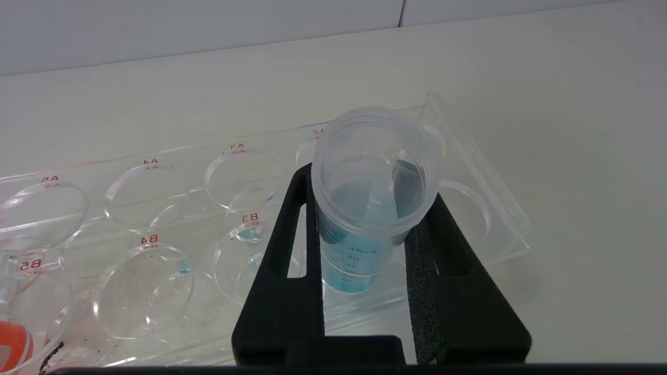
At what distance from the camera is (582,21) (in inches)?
14.20

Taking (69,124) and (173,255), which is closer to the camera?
(173,255)

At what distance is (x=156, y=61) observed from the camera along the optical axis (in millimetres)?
296

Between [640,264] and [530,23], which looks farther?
[530,23]

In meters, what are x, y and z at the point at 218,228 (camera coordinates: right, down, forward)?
(-0.068, 0.027, 0.205)

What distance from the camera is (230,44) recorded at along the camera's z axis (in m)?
0.303

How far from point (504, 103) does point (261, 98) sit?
0.663ft

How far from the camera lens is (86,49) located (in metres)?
0.276

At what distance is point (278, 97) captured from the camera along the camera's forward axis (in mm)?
274

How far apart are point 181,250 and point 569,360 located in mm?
217

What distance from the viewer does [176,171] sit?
9.02 inches

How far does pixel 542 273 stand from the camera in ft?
0.650

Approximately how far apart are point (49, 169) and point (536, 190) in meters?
0.335

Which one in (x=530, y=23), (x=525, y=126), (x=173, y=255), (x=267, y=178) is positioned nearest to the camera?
(x=173, y=255)

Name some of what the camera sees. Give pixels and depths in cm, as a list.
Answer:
- rack (469, 172): 23.8 cm

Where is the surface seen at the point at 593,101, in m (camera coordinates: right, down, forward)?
(0.228, -0.072, 0.287)

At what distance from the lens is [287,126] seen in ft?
0.841

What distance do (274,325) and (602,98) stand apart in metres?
0.350
